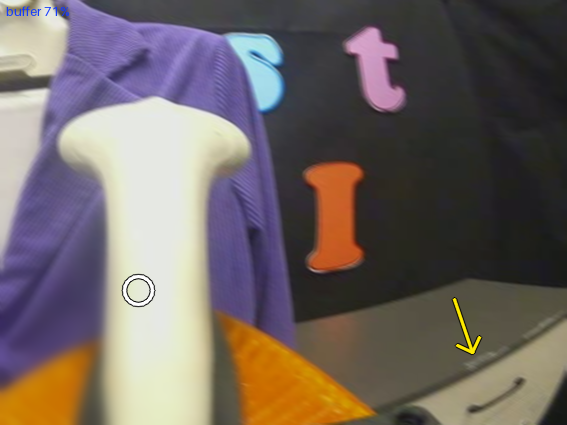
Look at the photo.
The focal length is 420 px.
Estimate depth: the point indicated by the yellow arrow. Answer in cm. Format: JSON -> {"value_cm": 47.0}
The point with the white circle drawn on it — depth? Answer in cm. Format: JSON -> {"value_cm": 11.6}
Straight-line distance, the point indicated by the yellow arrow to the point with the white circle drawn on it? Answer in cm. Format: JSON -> {"value_cm": 49.4}
